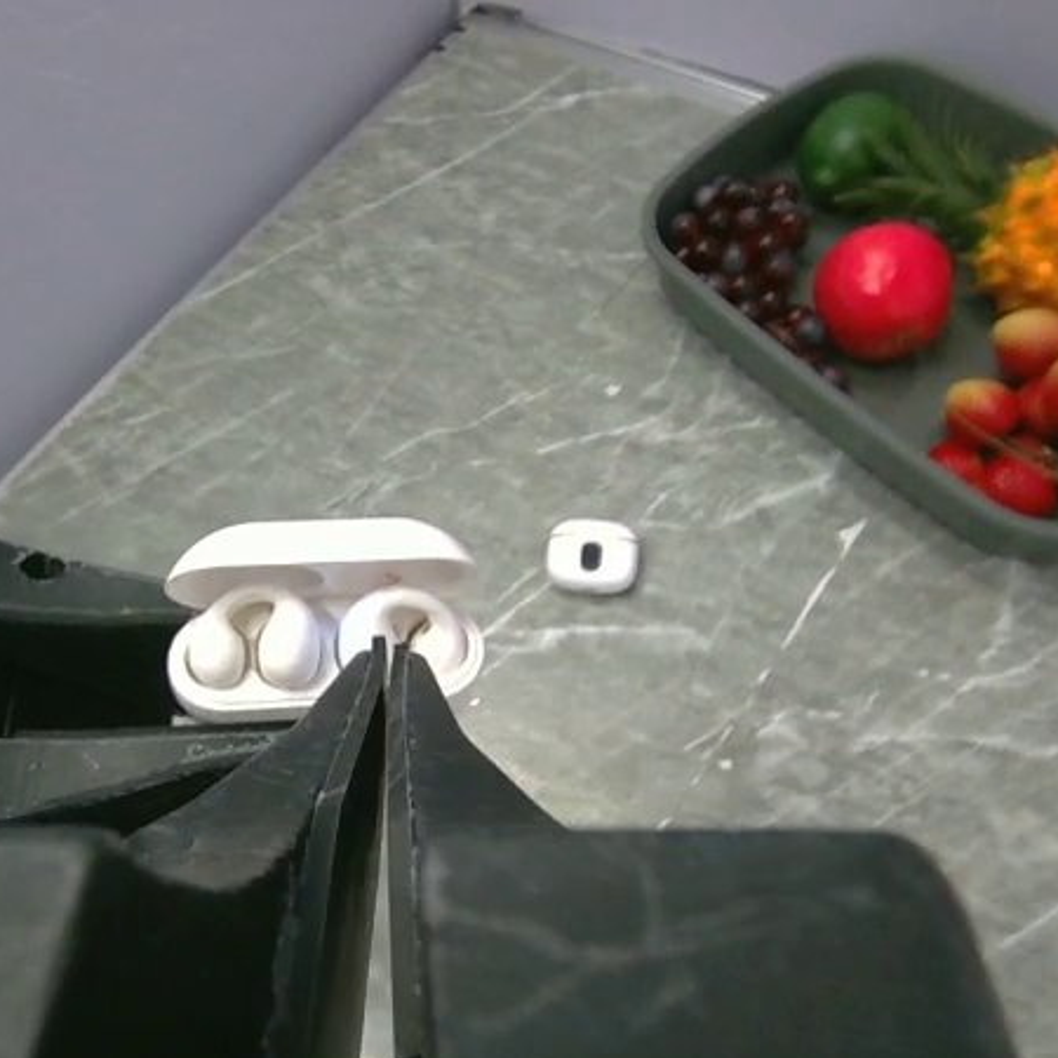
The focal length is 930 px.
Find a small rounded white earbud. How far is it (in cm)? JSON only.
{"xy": [410, 617], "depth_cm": 20.0}
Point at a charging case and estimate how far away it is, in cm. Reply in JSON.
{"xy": [337, 563], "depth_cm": 19.0}
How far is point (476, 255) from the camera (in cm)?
70.0
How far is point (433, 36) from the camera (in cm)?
85.6
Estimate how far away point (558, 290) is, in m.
0.67
